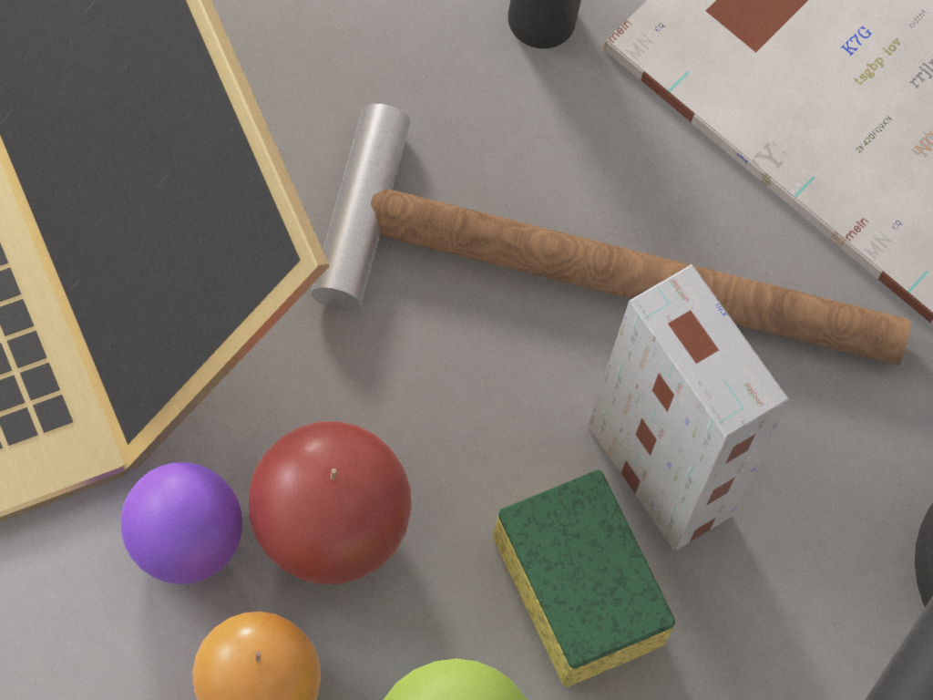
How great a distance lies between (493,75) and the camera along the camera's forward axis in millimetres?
1717

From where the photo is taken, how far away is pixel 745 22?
1730 mm

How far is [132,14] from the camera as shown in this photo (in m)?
1.55

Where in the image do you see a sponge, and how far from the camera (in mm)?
[582, 578], 1573 mm

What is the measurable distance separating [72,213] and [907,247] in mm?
444

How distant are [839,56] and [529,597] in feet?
1.19

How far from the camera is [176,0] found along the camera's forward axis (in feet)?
4.99

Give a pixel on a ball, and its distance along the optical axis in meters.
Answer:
(181, 523), 1.546 meters

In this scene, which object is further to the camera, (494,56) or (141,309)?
(494,56)

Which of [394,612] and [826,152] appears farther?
[826,152]

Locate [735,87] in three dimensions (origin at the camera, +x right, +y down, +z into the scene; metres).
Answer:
(0.146, -0.143, 1.715)

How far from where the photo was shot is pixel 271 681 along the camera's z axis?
152.3cm

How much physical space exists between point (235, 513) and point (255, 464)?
6.2 cm

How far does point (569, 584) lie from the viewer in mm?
1571

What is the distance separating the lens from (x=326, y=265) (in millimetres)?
1465

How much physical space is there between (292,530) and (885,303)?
14.09 inches

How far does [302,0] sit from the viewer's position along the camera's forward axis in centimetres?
172.5

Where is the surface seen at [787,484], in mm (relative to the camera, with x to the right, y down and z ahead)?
(167, 70, 1642)
